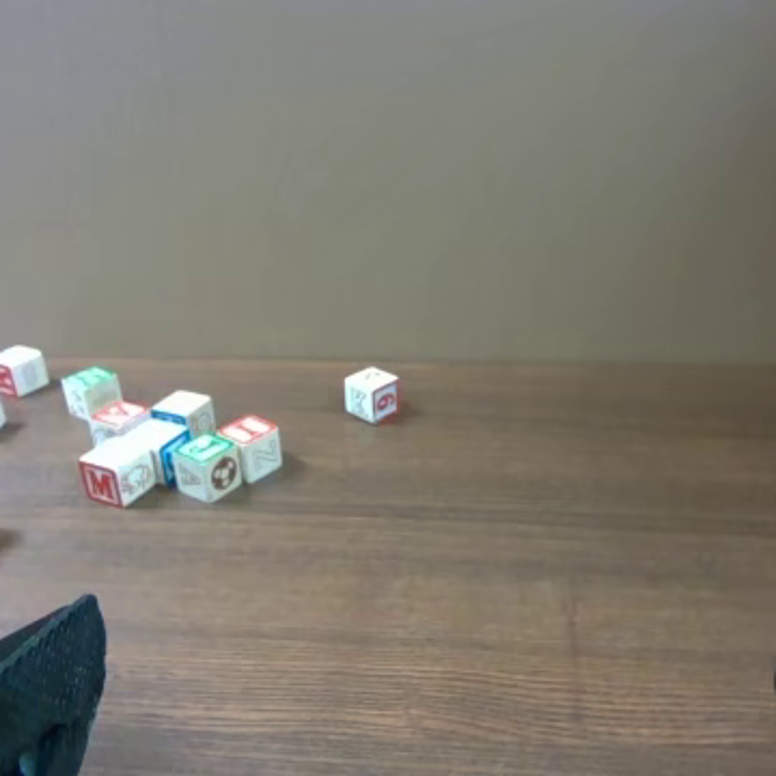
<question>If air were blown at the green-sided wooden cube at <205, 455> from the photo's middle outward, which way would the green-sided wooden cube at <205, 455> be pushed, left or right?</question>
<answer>left</answer>
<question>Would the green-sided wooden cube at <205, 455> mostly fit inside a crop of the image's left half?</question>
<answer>yes</answer>
